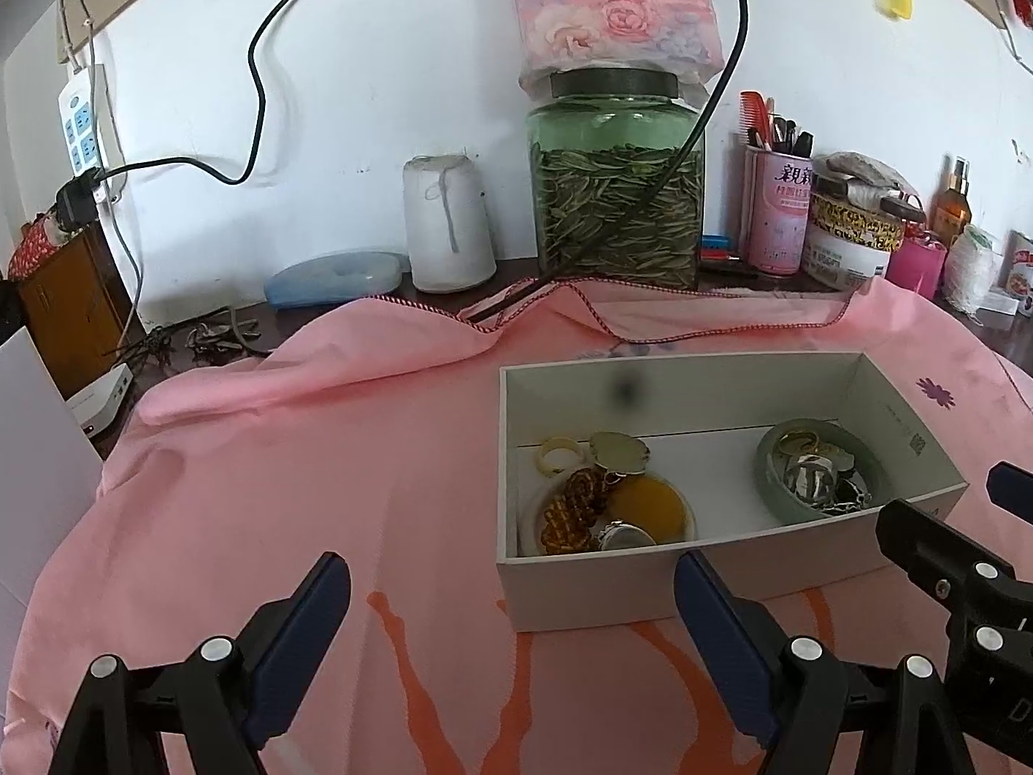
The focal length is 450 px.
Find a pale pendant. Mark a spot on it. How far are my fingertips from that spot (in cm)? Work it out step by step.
Where the fingertips would meet: at (512, 551), depth ≈ 13.1 cm
Pale pendant: at (617, 450), depth ≈ 18.7 cm
Ahead = object depth − fingertip depth = 18.7 − 13.1 = 5.6 cm
Right of the fingertips ≈ 4.4 cm
Down from the fingertips ≈ -2.8 cm
Straight-line distance = √(ahead² + right² + down²) = √(5.6² + 4.4² + (-2.8)²) = 7.7 cm
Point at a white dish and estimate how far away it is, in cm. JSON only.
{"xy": [534, 521], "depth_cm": 16.6}
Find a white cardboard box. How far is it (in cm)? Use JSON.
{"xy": [584, 589], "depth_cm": 12.8}
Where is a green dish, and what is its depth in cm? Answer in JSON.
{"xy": [777, 493], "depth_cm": 16.6}
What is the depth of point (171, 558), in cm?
17.7
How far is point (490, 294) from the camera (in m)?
0.36
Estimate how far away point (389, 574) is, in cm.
16.8
